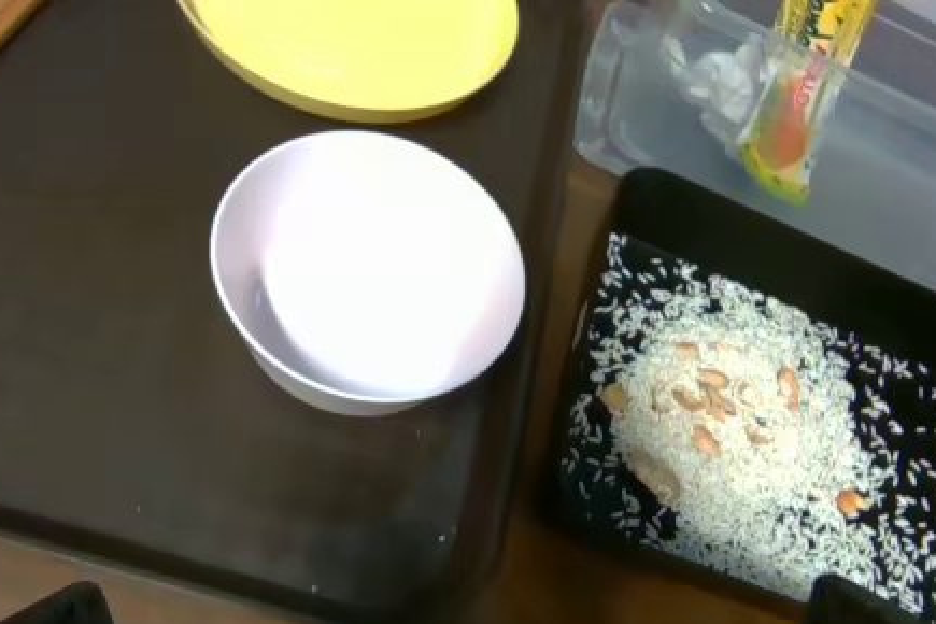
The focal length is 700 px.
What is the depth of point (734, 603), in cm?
30.2
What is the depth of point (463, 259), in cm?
30.1
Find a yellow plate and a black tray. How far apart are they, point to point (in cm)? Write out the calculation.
Yellow plate: at (366, 61), depth ≈ 36.5 cm
Black tray: at (11, 377), depth ≈ 25.8 cm
Gap across the image ≈ 20.6 cm
Depth gap = 36.5 − 25.8 = 10.7 cm
Total distance = √(gap across the image² + depth gap²) = √(20.6² + 10.7²) = 23.2 cm
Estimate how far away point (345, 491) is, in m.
0.274
